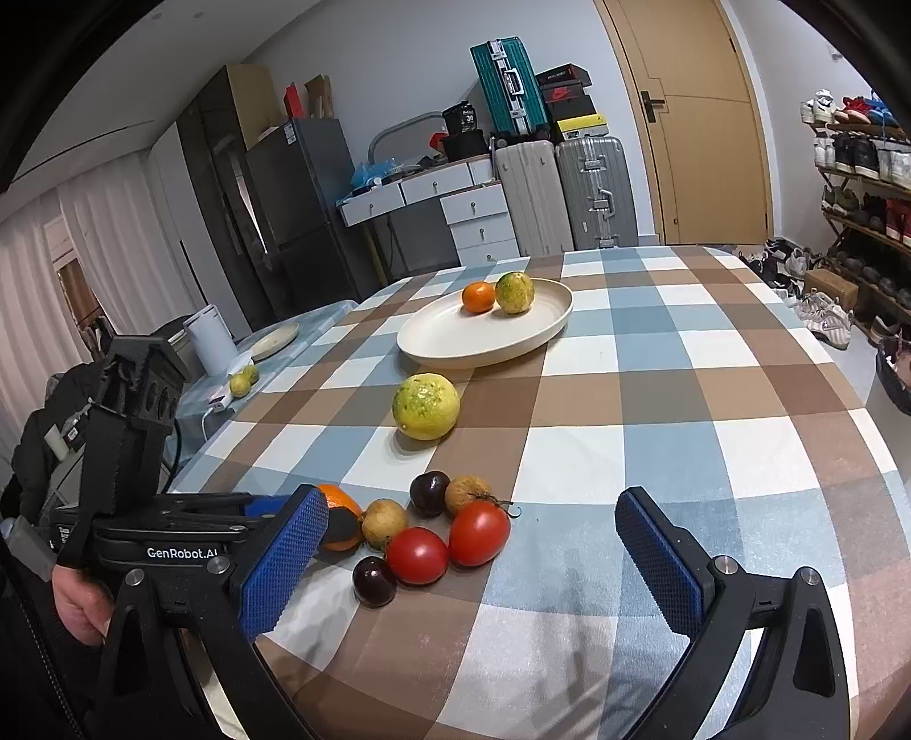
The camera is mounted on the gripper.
The white appliance at (209,342) lies, in relation to the cream plate at (456,336), on the left side of it in the image.
Horizontally in the image, the white appliance at (209,342) is, relative to the green-yellow citrus at (426,406), to the left.
depth from camera, the cream plate at (456,336) vs the green-yellow citrus at (426,406): farther
toward the cream plate at (456,336), the camera-relative depth direction for the white appliance at (209,342): closer
